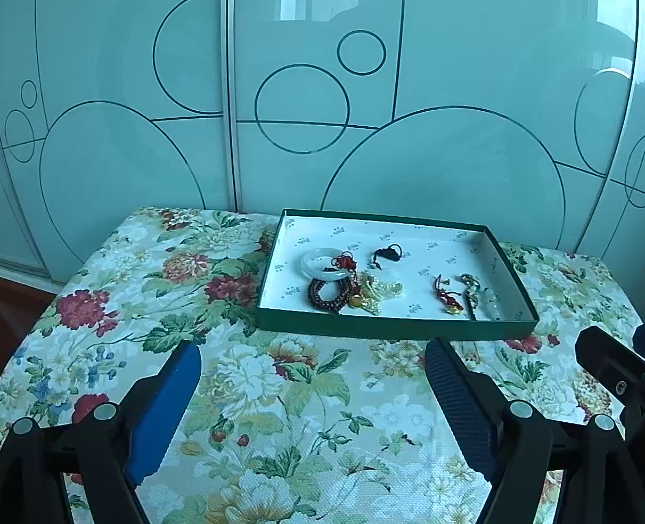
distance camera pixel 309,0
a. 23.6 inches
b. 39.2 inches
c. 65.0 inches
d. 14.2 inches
d.
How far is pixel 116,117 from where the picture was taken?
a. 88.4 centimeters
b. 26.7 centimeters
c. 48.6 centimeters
c.
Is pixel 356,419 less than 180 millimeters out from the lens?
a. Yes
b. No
b.
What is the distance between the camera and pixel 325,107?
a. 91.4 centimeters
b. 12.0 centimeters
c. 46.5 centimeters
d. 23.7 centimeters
c.
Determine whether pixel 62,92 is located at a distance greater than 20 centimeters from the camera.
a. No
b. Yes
b.
